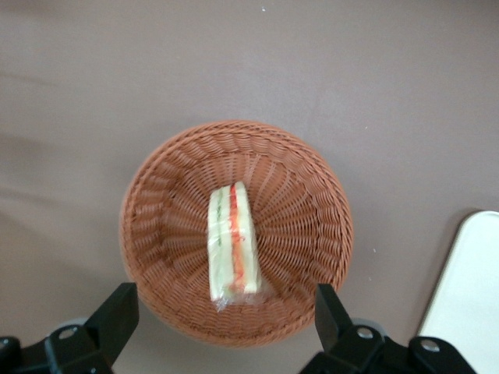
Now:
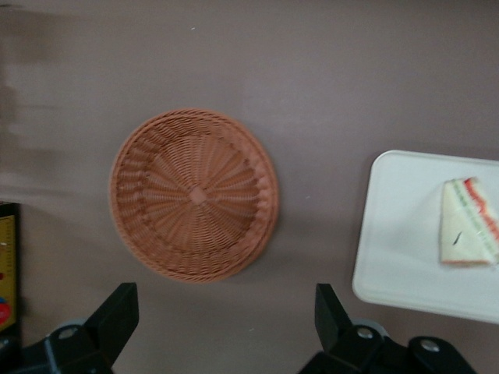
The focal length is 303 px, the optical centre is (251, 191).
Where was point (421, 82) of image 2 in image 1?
out of view
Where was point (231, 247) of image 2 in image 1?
[274, 303]
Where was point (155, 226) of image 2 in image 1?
[174, 262]
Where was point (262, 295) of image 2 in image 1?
[297, 358]
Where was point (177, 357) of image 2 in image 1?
out of view
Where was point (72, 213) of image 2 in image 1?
[59, 229]
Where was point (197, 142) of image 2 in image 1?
[248, 164]
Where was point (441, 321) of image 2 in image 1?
out of view
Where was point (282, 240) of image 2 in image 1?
hidden
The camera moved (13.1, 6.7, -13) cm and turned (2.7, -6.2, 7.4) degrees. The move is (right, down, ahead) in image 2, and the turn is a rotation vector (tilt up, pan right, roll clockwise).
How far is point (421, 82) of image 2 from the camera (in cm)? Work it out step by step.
In image 1: out of view, so can't triangulate
Depth ≈ 48.4 cm
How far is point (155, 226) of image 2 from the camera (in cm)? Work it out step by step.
In image 1: (174, 262)
Lens distortion: small
Corrected for the turn = (174, 262) rotated by (-2.7, 6.2, -7.4) degrees = (218, 283)
Shift in x = 218 − 155 = 63 px
Pixels from centre = 218 − 251 = -33 px
Depth = (focal length × move right − pixels from centre × move ahead) / shift = (303 × 13.1 − (-33) × (-13)) / 63 = (3969.3 − 429) / 63 = 3540.3 / 63 = 56.2 cm
